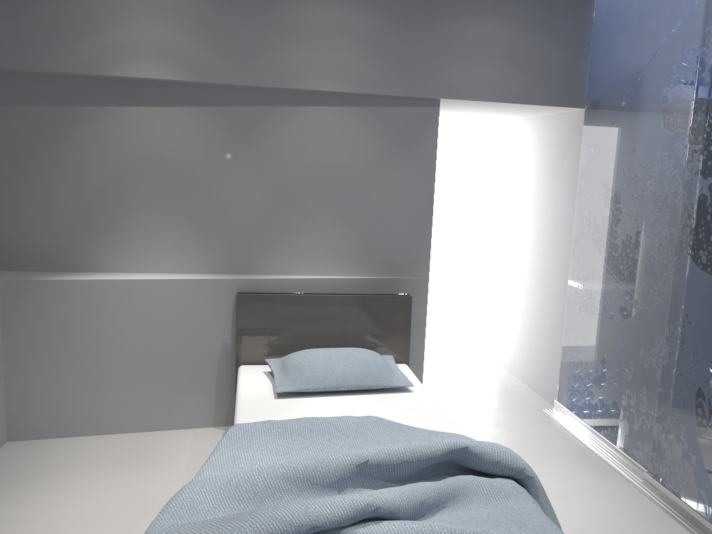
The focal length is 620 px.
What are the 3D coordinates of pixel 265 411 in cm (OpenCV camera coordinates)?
(-42, 67, 286)

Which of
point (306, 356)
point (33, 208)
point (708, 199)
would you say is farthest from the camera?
point (33, 208)

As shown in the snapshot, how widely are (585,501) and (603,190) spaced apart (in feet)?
5.79

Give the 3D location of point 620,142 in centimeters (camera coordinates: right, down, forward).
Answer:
(150, -71, 350)

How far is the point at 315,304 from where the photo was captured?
3591 millimetres

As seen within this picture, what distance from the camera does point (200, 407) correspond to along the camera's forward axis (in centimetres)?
364

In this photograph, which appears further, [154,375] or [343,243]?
[343,243]

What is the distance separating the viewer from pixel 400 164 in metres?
3.77

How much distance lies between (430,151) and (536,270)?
137 cm

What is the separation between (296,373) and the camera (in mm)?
3121

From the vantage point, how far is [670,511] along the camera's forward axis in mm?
2941

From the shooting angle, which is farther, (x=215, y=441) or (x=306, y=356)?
(x=215, y=441)

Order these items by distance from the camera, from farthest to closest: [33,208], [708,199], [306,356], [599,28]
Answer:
[599,28] > [33,208] > [306,356] > [708,199]

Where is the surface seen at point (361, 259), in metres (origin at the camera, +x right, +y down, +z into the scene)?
(0.04, -0.05, 3.82)

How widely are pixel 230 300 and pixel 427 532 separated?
2.10 meters

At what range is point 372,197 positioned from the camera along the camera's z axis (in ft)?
12.4

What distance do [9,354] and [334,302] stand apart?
178 centimetres

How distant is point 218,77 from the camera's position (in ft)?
11.3

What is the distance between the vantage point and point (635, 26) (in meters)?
3.38

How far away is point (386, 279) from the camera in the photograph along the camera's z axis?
383cm

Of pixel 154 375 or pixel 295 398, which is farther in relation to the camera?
pixel 154 375

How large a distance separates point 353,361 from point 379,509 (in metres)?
1.42

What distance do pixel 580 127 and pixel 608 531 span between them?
7.98ft
